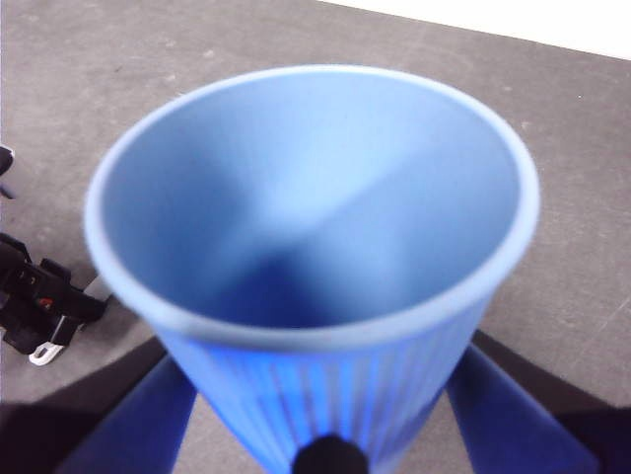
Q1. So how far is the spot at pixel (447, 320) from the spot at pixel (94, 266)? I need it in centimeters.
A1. About 40.9 cm

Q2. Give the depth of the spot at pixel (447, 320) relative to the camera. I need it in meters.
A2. About 0.057 m

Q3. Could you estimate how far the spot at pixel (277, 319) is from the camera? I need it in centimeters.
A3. About 14.3 cm

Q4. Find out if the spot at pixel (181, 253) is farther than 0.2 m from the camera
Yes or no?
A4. No

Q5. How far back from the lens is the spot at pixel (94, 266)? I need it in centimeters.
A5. About 40.1 cm

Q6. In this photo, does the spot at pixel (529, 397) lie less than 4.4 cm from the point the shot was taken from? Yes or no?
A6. No

